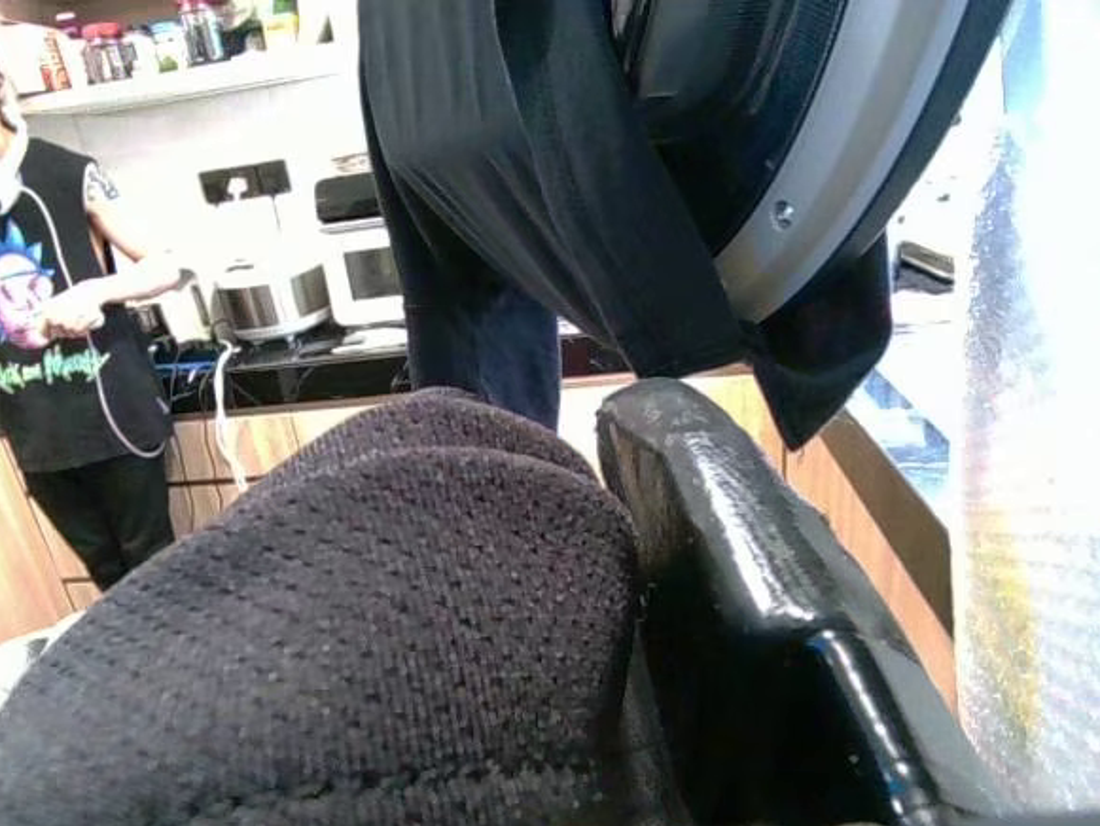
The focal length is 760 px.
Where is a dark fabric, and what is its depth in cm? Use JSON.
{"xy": [4, 264], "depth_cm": 127.2}
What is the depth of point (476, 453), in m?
0.066
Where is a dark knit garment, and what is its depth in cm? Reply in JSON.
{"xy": [379, 658], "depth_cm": 5.7}
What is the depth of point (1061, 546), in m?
0.217
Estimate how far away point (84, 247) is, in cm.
132.3
